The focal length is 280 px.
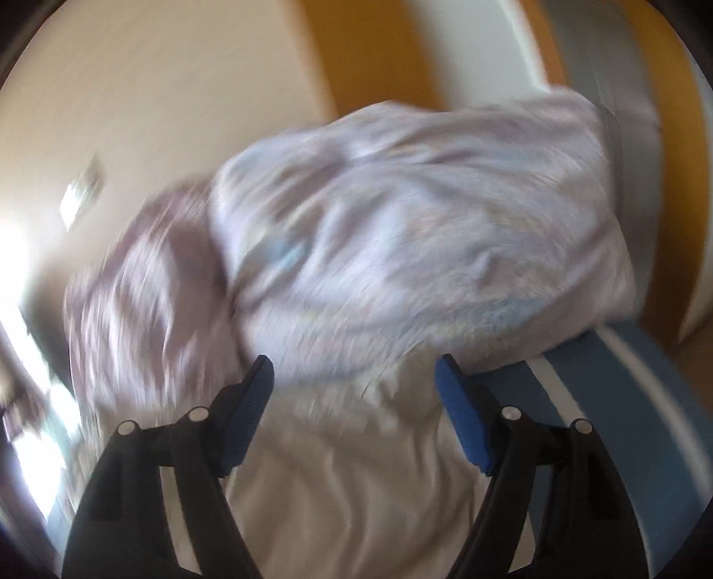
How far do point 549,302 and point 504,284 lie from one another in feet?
0.204

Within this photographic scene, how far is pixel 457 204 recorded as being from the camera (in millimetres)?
225

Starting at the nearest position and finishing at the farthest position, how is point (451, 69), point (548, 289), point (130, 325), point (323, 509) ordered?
point (323, 509)
point (548, 289)
point (451, 69)
point (130, 325)

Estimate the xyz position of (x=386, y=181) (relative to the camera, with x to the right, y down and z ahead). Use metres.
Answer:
(0.028, -0.099, 0.233)

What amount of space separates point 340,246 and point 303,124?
0.209 metres

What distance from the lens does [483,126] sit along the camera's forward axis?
0.718 feet

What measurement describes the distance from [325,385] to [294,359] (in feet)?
0.147

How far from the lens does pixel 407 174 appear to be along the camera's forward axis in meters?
0.229

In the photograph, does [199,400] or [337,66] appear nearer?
[337,66]

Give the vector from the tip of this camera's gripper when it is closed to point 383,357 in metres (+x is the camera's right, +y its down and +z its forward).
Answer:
(0.027, 0.031, 0.140)

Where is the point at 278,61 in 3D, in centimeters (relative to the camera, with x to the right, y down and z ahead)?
(-10.9, -32.7, 27.5)

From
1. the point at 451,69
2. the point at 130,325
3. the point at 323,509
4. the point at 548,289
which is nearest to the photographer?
the point at 323,509

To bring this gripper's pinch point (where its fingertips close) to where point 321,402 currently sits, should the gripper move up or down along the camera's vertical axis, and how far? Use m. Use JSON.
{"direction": "down", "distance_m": 0.082}

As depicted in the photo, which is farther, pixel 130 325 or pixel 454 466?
pixel 130 325

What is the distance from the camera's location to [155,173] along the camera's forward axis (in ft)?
1.162

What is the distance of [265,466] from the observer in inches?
9.14

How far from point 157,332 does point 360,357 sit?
11.45 inches

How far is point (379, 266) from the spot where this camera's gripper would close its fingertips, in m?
0.136

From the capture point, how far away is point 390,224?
0.793ft

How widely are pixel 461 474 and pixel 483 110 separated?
0.361m

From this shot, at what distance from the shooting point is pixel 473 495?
18.1cm

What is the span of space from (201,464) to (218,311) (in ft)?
1.117

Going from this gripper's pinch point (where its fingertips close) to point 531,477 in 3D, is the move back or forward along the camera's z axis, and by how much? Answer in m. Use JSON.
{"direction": "back", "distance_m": 0.086}

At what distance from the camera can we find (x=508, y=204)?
0.219 m

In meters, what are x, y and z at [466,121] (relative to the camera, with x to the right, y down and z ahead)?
(0.111, -0.169, 0.217)

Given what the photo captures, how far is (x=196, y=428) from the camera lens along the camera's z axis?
61 millimetres

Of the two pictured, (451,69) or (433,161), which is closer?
(433,161)
